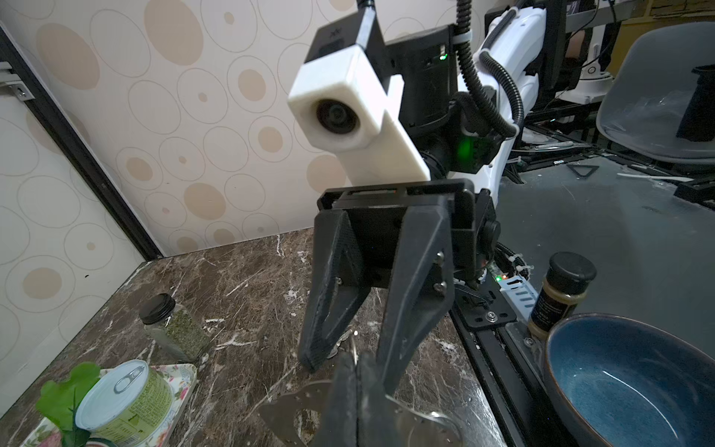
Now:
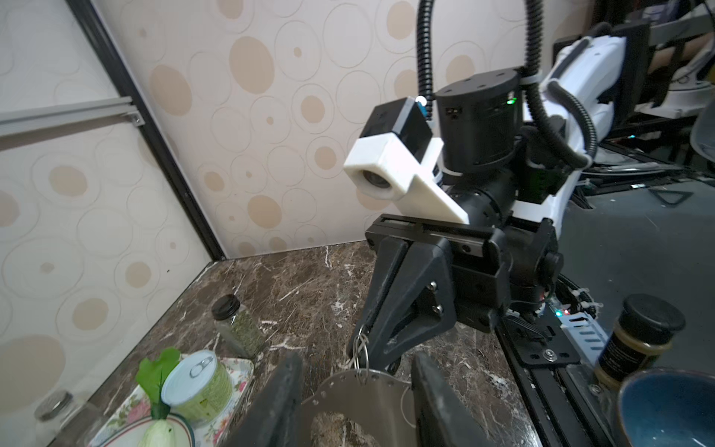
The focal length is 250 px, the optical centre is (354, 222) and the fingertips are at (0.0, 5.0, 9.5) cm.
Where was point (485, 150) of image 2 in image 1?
[420, 108]
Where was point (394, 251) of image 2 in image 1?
[334, 225]
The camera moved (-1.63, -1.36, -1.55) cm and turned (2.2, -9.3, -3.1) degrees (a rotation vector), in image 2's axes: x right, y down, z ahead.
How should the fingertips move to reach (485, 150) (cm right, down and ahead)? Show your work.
Match in image 1: (420, 108)
Lens distortion: small, but non-square pixels can throw off triangulation
Depth by eye ~ 19.3 cm
Right of the camera ~ 10.1 cm
Down from the camera ~ -5.3 cm
From the fingertips = (right, down, depth) - fingertips = (10.1, -5.3, 19.3) - (0.0, 5.0, 9.5) = (10.1, -10.3, 9.8) cm
Would closing now pinch that exact spot? no
